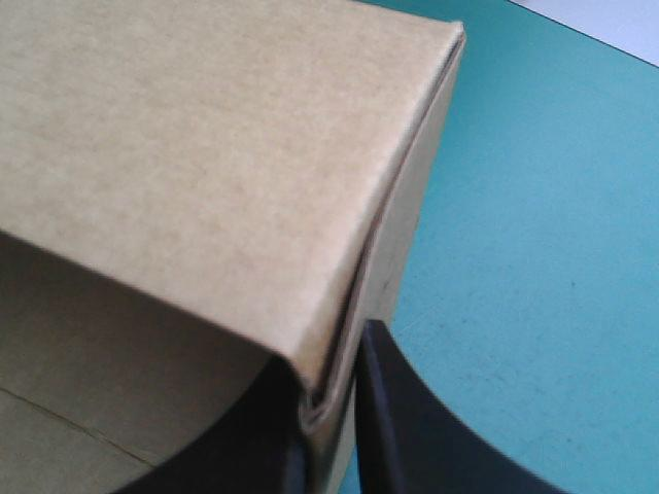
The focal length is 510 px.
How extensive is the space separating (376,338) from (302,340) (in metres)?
0.029

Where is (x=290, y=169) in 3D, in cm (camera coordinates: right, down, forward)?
(-0.8, -1.1, 10.3)

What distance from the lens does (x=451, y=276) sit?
30.5cm

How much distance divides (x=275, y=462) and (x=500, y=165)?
31.6cm

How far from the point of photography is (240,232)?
0.092m

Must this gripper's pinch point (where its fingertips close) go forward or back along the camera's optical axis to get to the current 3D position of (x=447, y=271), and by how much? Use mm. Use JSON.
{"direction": "forward", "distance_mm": 184}

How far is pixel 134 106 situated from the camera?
111mm

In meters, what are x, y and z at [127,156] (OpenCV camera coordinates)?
(-0.040, -0.013, 0.102)

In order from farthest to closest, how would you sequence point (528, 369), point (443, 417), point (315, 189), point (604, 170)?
point (604, 170) → point (528, 369) → point (315, 189) → point (443, 417)

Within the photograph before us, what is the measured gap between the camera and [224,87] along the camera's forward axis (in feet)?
0.384

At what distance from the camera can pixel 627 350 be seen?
28.4cm

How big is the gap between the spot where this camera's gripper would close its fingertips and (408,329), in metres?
0.173

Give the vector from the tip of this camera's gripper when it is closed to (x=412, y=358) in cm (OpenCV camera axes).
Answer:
(4.5, 4.2, 15.7)

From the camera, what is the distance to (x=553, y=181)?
341 mm

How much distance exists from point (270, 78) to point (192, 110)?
0.067 ft

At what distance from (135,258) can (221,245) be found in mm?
15

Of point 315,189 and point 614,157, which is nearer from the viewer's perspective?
point 315,189

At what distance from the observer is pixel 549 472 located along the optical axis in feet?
0.827

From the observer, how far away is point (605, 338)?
0.288 meters

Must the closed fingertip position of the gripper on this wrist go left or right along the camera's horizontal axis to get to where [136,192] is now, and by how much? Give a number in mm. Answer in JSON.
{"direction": "left", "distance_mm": 38}

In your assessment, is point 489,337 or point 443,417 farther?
point 489,337

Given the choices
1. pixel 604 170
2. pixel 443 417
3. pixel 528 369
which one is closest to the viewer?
pixel 443 417

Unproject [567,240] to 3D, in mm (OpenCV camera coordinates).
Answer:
(149, 11, 319)

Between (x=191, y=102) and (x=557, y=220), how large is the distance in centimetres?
27.8

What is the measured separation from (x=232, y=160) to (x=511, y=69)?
34.8 cm

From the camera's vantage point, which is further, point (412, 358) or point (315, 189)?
point (412, 358)

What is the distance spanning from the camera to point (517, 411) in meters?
0.267
